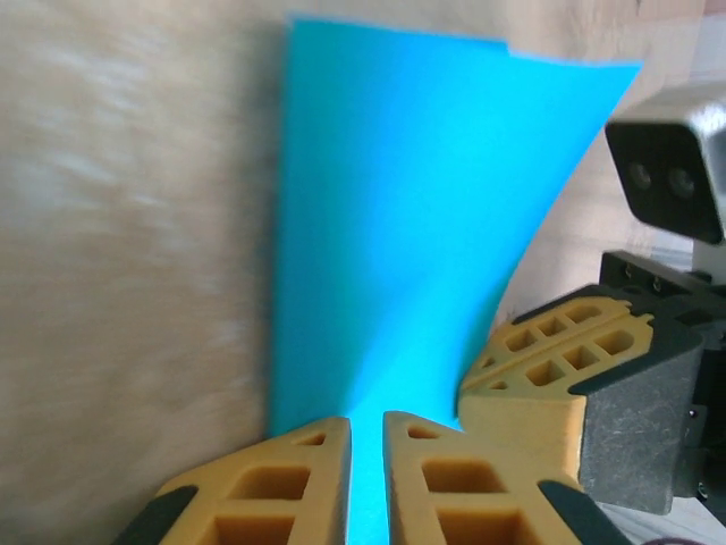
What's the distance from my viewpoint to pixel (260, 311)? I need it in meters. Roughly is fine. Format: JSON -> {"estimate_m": 0.07}
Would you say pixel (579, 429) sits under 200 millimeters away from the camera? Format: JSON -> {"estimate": true}
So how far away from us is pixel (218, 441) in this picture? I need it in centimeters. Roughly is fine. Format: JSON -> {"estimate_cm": 7}
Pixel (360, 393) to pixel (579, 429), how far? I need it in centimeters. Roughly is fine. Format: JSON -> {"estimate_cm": 7}
